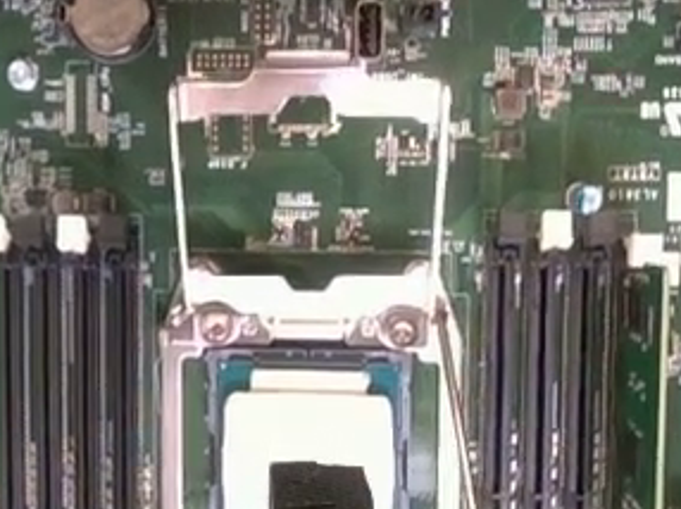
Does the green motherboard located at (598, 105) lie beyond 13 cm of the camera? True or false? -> True.
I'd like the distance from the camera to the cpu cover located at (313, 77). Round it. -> 20 cm.
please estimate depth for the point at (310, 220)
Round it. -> Somewhere near 24 cm.
